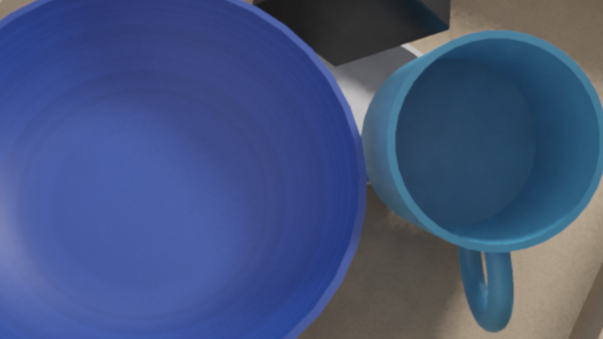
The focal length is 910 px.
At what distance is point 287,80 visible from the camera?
376 mm

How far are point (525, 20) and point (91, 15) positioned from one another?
0.24 meters

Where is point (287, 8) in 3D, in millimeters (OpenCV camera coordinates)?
(-6, -72, 403)

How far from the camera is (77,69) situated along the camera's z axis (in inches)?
14.87

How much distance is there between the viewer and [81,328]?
338mm

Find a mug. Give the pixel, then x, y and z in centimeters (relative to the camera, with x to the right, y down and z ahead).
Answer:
[487, 152], at (8.4, -0.8, 41.3)

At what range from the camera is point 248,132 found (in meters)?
0.38

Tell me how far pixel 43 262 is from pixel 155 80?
0.09 meters

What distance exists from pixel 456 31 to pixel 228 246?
0.19 metres

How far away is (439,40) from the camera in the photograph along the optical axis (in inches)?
18.97

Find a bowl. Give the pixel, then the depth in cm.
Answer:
[135, 188], 37.0 cm

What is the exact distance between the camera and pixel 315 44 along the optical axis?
428mm

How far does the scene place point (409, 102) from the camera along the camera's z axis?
1.346ft

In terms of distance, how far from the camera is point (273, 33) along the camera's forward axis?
37.2 cm

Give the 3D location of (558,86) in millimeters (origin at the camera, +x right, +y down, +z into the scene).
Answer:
(102, -33, 363)
